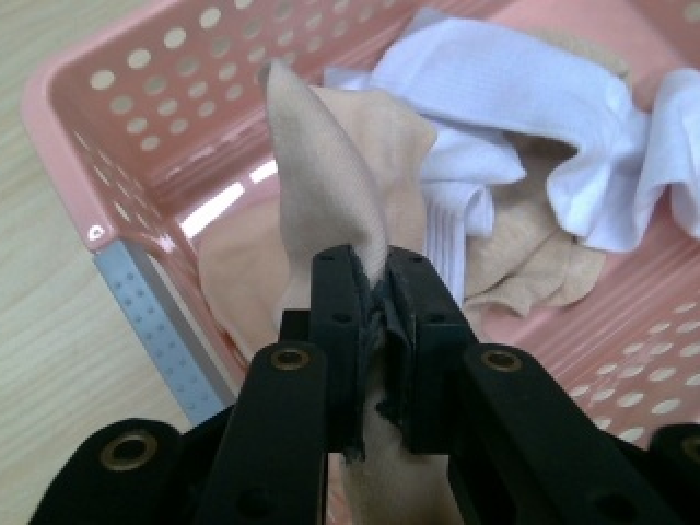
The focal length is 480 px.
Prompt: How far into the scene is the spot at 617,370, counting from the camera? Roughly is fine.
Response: 197 mm

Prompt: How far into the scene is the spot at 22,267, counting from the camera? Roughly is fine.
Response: 219 mm

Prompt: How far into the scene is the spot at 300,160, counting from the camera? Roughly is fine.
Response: 113 mm

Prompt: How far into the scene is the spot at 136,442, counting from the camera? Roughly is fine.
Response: 60 mm

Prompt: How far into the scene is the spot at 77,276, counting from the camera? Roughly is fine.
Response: 219 mm

